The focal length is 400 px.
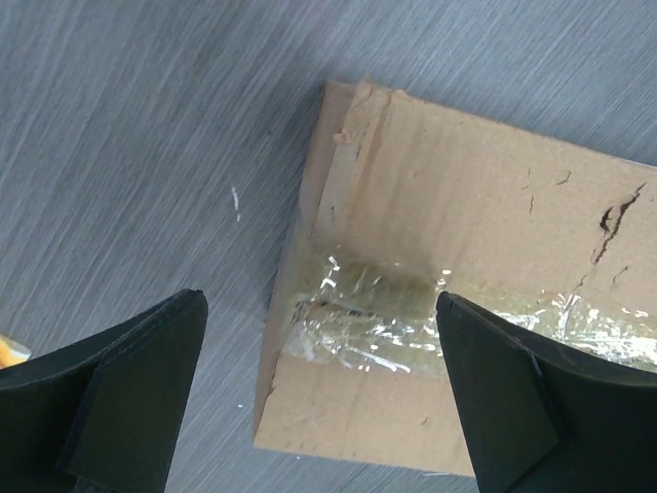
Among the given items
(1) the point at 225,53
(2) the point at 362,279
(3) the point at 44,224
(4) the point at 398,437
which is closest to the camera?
(2) the point at 362,279

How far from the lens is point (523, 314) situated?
165 millimetres

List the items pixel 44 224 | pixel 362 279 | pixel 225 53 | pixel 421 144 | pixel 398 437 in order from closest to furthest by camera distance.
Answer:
1. pixel 421 144
2. pixel 362 279
3. pixel 398 437
4. pixel 225 53
5. pixel 44 224

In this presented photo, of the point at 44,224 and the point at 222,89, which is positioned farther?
the point at 44,224

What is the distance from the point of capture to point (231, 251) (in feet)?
0.835

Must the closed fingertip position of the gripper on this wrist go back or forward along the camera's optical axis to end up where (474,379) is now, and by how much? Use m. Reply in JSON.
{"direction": "back", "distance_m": 0.037}

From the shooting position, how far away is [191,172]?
0.233 metres

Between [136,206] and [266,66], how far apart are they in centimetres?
11.2

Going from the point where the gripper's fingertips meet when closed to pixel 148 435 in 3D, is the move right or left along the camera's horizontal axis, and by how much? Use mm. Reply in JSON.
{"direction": "left", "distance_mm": 42}

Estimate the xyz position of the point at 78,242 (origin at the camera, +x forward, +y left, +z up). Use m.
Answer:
(0.245, 0.154, 0.004)

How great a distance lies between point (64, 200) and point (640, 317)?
0.301m

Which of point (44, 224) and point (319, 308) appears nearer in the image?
point (319, 308)

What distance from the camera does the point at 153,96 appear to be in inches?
8.48

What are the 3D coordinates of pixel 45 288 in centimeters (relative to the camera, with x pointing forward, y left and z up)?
(25.6, 18.2, -2.5)

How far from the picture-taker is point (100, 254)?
0.818 feet

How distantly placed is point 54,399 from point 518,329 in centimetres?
10.2

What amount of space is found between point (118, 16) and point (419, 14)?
6.03 inches

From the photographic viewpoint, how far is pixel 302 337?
0.161m

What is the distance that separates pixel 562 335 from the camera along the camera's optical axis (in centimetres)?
17.1

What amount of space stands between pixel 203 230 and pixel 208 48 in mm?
102

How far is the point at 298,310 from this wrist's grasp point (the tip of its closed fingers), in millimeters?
12

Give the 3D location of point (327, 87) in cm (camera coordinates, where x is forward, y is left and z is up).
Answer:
(21.7, 0.1, 8.7)

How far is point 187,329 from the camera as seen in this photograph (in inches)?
5.08

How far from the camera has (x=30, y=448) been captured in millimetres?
61

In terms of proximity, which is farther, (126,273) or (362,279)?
(126,273)

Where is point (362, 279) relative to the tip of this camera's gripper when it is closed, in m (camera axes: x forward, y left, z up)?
(0.002, -0.016, 0.007)

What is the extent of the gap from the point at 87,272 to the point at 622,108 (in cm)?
34.2
